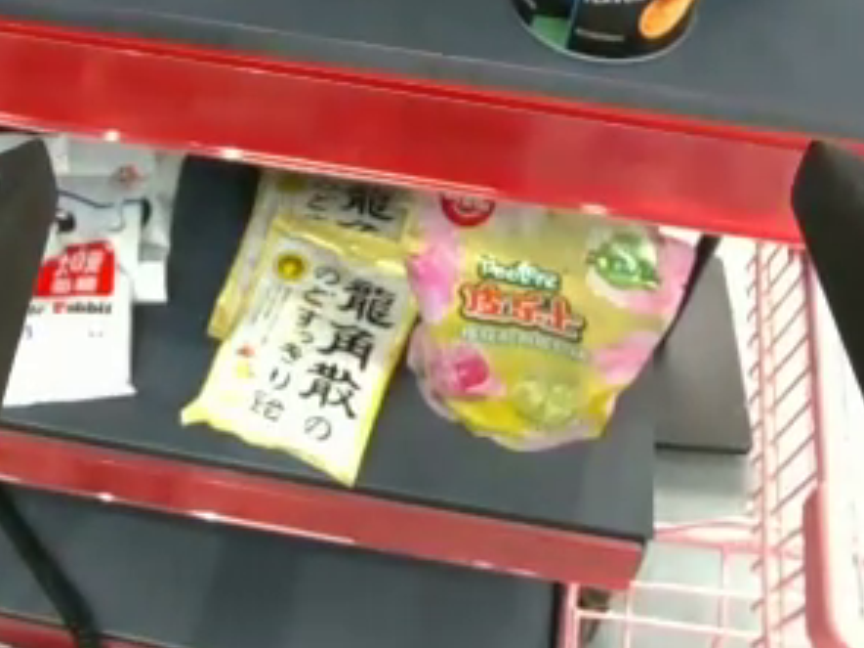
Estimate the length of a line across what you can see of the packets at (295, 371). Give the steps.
Real span ≈ 16.0 cm
Edges: (268, 446), (341, 251)
Apparent span = √((341 - 268)² + (446 - 251)²) = 208 px
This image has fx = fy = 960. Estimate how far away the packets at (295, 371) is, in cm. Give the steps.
Depth = focal length × real span / apparent span = 960 × 16.0 / 208 = 73.8 cm
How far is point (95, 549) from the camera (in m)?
1.036
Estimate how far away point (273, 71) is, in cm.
33.4
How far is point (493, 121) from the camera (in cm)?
32.9
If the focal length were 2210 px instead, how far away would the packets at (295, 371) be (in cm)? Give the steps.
Depth = focal length × real span / apparent span = 2210 × 16.0 / 208 = 170.0 cm
